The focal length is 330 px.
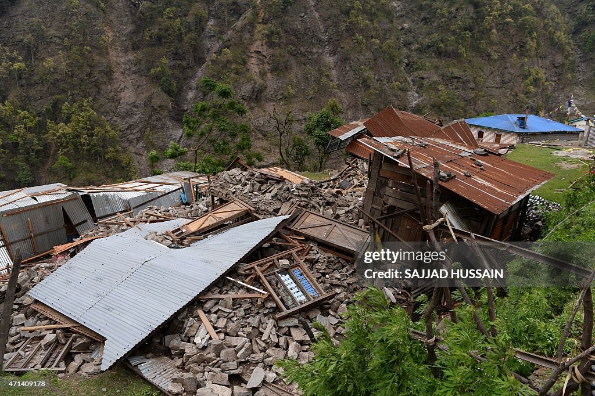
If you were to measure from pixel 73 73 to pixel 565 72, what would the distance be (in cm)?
6786

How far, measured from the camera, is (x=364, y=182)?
14.4 metres

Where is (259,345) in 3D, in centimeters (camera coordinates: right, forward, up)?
(-75, 641, -290)

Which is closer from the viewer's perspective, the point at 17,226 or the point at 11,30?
the point at 17,226

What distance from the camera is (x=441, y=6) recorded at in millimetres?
48250

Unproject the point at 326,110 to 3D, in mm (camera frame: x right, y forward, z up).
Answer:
(2443, 27125, 7281)

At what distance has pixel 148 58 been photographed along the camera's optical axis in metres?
44.6

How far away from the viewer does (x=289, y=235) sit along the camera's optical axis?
9484mm

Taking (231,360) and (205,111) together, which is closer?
(231,360)

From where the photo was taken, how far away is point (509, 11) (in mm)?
46531

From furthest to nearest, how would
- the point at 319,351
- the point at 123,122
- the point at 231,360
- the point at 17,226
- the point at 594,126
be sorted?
the point at 123,122 > the point at 594,126 > the point at 17,226 > the point at 231,360 > the point at 319,351

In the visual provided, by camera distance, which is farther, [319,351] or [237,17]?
[237,17]

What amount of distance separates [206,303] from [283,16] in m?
46.2

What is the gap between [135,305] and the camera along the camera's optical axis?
263 inches

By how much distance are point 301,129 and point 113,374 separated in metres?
37.0

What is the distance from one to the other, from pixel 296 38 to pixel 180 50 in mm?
16115

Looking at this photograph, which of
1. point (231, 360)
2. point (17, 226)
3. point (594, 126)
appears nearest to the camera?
point (231, 360)

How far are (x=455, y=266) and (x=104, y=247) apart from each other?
842cm

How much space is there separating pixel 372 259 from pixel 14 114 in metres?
44.4

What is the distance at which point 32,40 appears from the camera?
40094mm

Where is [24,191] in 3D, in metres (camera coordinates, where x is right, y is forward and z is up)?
(-11.49, 13.73, 0.26)

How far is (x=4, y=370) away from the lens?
630cm

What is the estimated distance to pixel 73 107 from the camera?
3738 cm
